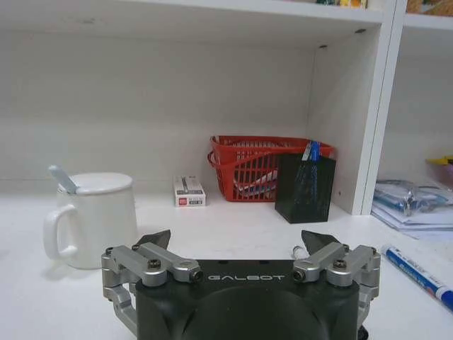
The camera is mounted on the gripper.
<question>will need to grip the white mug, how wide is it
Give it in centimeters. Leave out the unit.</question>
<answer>9.8</answer>
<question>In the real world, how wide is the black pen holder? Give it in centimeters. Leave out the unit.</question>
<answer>9.3</answer>
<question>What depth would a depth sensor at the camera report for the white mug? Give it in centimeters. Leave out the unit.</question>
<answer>30.4</answer>
